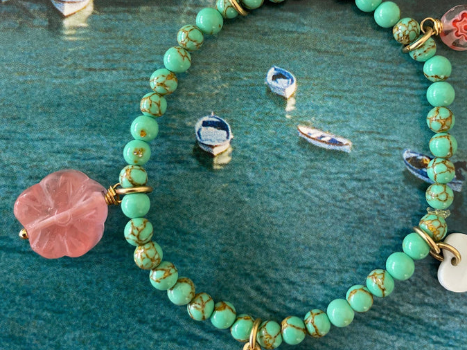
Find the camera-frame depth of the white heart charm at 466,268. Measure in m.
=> Approximately 0.154 m
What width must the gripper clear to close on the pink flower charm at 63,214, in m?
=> Approximately 0.014 m
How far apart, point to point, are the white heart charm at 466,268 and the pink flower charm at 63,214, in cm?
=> Approximately 6.7 cm
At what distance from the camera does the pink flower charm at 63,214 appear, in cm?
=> Approximately 15.1 cm
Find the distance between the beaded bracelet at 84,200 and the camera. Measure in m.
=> Approximately 0.152 m
